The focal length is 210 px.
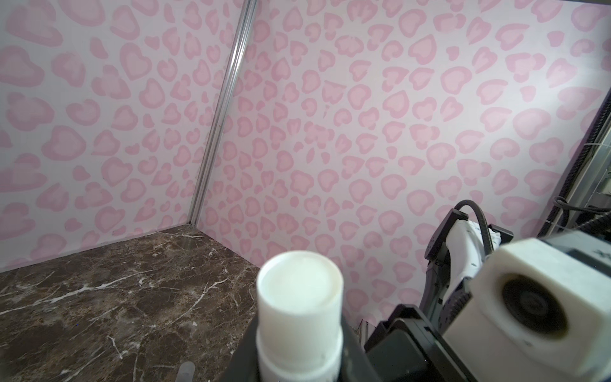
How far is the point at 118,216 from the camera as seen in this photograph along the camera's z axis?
2.020 ft

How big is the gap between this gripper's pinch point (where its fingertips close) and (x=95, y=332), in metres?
0.49

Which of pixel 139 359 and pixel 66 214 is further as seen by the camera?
pixel 66 214

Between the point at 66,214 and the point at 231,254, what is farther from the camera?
the point at 231,254

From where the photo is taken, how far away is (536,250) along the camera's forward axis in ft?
0.27

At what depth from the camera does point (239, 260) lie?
733mm

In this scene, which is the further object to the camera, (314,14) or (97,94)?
(314,14)

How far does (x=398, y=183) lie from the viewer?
64.9cm

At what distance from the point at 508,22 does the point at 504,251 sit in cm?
77.5

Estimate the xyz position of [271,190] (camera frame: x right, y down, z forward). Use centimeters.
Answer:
(-9.5, 0.0, 78.5)

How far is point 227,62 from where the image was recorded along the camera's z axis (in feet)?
2.53

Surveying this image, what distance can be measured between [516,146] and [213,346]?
33.29 inches

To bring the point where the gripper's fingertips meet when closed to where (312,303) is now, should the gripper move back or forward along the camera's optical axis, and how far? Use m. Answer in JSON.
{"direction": "back", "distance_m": 0.040}

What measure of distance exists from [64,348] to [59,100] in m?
0.43

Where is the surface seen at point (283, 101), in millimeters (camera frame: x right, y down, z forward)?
(-49, -293, 751)

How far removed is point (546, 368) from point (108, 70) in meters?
0.73

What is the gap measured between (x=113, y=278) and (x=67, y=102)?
36.9 centimetres

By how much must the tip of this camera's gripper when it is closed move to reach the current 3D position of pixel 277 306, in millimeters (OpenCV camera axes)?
(-4, -24, -41)

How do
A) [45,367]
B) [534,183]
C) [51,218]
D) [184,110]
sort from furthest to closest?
[184,110]
[534,183]
[51,218]
[45,367]

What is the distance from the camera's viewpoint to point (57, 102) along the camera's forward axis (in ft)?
1.41

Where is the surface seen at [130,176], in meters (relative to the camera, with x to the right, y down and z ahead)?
(-0.473, -0.036, 0.608)

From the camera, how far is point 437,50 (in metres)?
0.60

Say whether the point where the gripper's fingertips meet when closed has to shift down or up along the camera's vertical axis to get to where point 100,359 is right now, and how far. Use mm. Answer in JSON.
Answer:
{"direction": "down", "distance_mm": 207}

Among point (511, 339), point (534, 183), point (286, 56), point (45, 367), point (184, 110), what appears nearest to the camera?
point (511, 339)

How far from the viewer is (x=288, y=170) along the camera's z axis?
0.76 m

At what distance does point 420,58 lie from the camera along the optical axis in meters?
0.61

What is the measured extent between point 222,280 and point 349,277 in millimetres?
399
